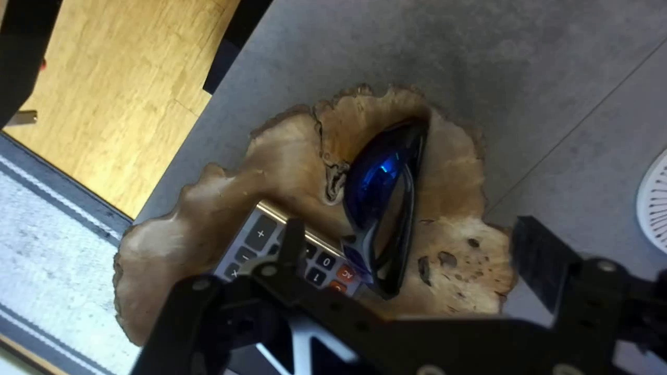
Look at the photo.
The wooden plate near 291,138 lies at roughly 255 millimetres from the camera.
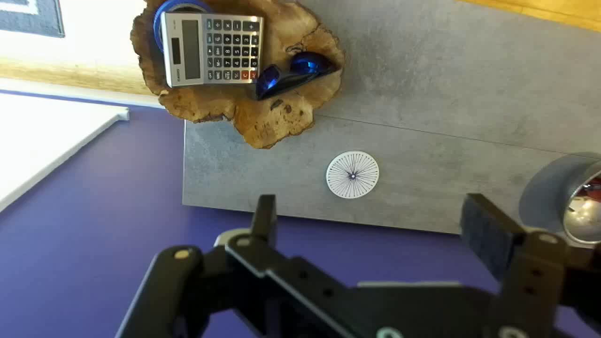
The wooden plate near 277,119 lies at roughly 577 millimetres from the camera.
